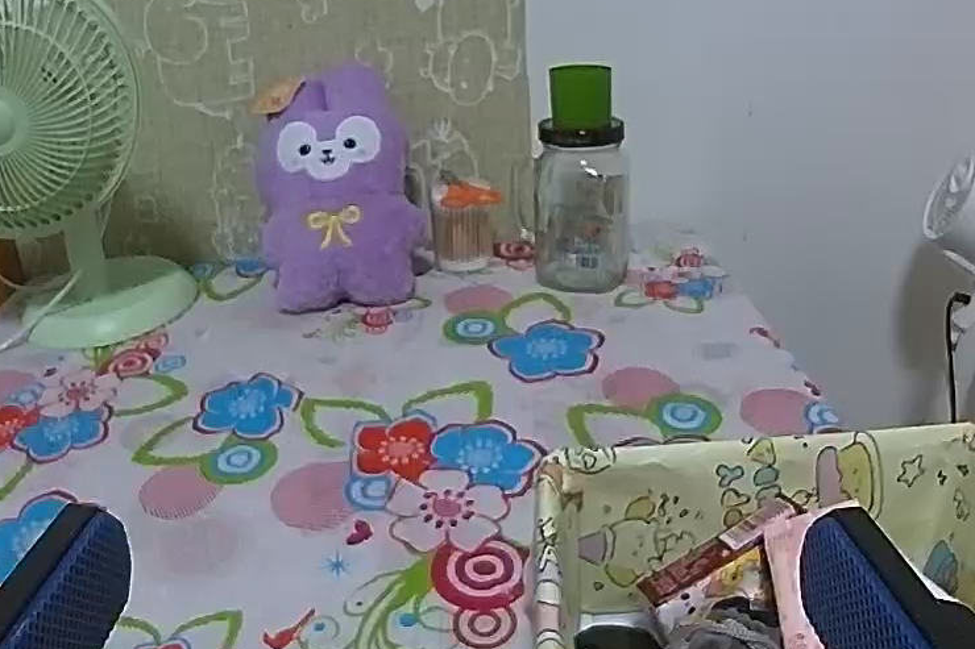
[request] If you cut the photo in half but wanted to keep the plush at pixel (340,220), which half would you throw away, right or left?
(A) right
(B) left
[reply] A
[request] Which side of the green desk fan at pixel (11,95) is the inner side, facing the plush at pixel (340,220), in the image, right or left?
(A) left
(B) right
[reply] B
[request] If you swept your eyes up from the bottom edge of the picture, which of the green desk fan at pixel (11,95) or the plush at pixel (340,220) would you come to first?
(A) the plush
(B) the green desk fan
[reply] A
